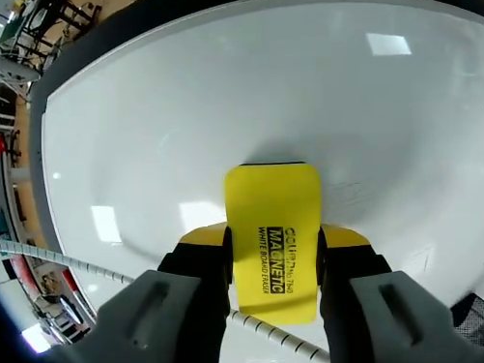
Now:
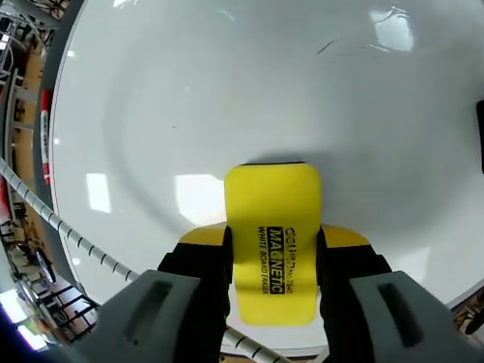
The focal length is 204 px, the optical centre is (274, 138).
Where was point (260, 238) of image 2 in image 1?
moved
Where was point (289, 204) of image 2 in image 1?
moved
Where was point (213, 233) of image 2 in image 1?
on the gripper
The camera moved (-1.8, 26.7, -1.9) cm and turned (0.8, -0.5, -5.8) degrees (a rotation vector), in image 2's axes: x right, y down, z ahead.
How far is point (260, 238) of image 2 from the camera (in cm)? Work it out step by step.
Match in image 1: it moved, so can't triangulate
Depth ≈ 9.0 cm
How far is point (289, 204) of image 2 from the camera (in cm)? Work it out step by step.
Match in image 1: it moved, so can't triangulate
Depth ≈ 9.3 cm
